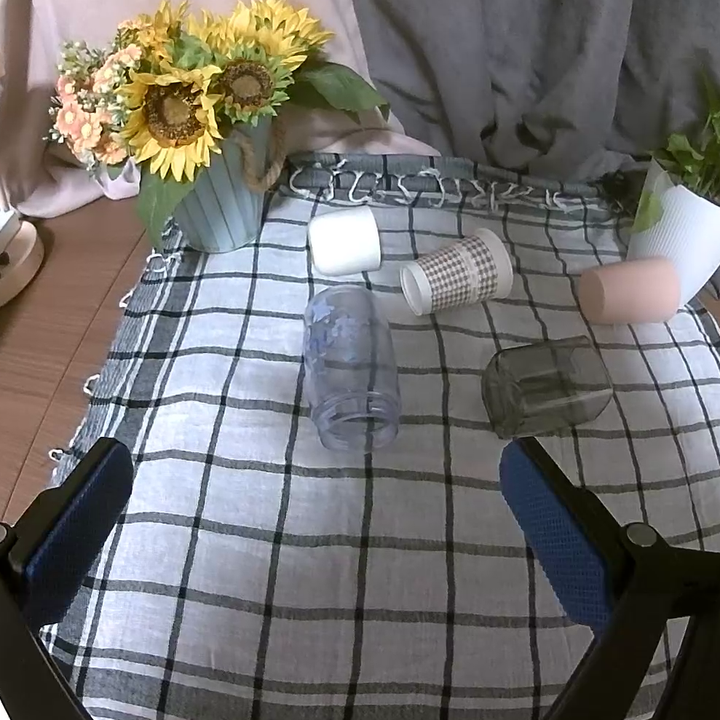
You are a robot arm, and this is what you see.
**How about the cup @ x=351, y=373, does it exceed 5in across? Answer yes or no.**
no

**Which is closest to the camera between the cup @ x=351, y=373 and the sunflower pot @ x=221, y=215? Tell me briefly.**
For the cup @ x=351, y=373 versus the sunflower pot @ x=221, y=215, closer to the camera is the cup.

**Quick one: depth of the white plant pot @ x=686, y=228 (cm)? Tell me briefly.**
The white plant pot @ x=686, y=228 lies at roughly 35.7cm from the camera.

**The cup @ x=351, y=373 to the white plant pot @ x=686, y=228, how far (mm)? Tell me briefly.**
The segment joining the cup @ x=351, y=373 and the white plant pot @ x=686, y=228 has a length of 403mm.

